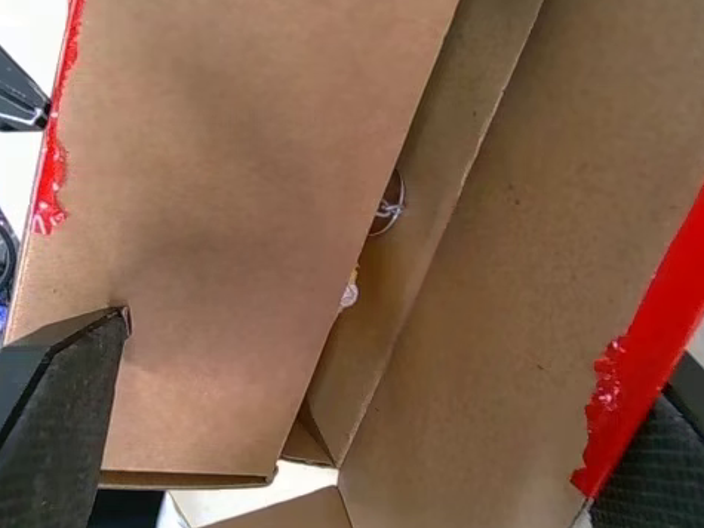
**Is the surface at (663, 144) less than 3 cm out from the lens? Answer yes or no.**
no

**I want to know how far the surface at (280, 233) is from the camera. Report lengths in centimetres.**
It's 10.5 cm away.

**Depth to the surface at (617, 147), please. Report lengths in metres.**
Around 0.084 m.

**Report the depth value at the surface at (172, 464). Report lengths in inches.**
4.5 in or so.

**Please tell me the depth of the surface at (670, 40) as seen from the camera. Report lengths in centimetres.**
The depth is 8.2 cm.

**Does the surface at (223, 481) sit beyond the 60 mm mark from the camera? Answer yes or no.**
yes

